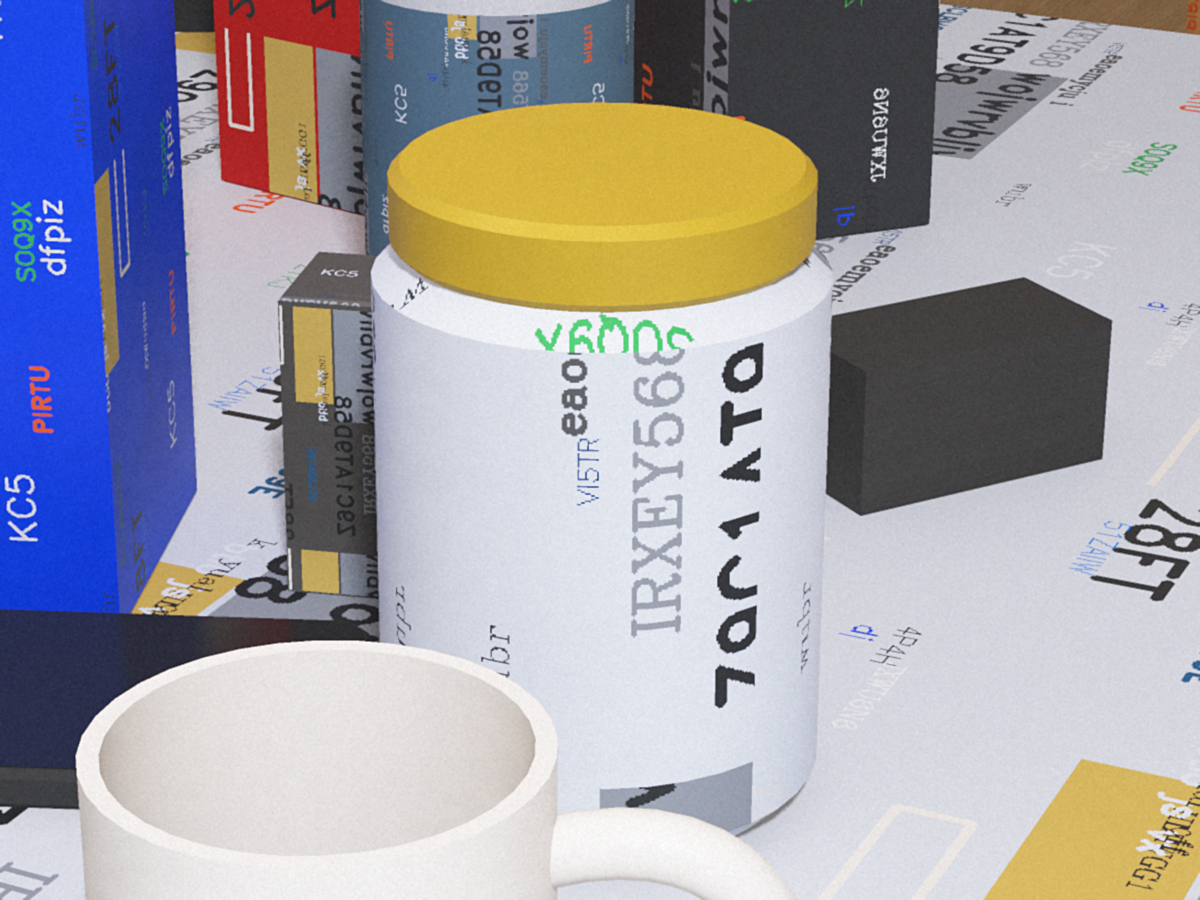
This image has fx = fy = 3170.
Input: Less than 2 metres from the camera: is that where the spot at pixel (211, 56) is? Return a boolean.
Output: True
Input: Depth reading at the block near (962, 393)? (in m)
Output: 0.701 metres
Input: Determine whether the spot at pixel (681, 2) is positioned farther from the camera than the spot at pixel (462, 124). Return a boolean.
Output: True
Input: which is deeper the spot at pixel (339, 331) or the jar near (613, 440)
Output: The spot at pixel (339, 331)
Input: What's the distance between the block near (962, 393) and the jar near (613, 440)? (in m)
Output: 0.197 metres
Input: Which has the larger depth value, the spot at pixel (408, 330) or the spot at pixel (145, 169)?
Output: The spot at pixel (145, 169)
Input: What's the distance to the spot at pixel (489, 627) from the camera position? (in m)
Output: 0.540 metres
